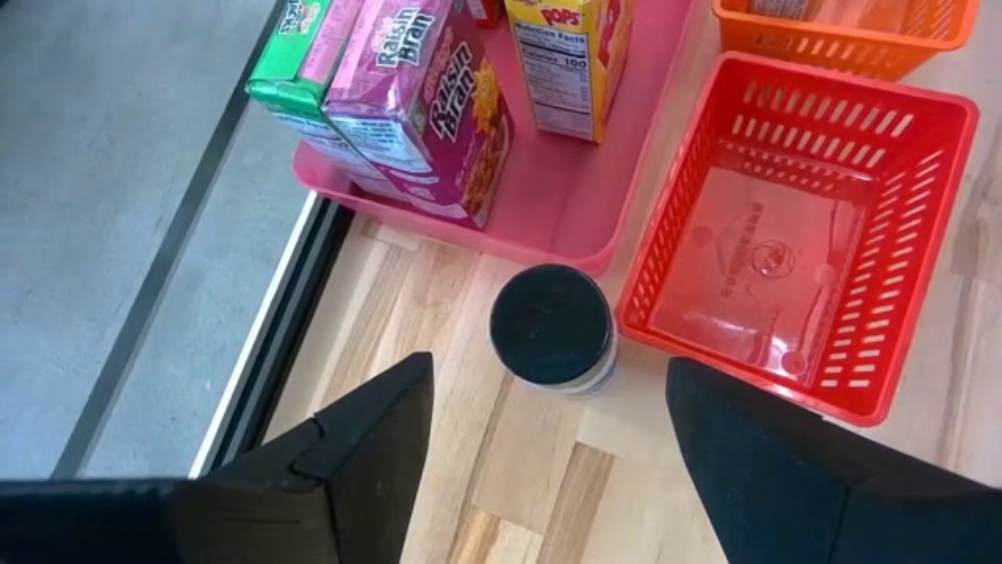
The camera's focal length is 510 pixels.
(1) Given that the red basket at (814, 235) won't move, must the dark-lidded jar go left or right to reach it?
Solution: Right.
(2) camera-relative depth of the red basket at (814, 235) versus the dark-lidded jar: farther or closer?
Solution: Farther.
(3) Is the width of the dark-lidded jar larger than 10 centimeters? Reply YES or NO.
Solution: NO.
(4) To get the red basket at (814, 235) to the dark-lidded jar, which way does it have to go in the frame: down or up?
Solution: Down.
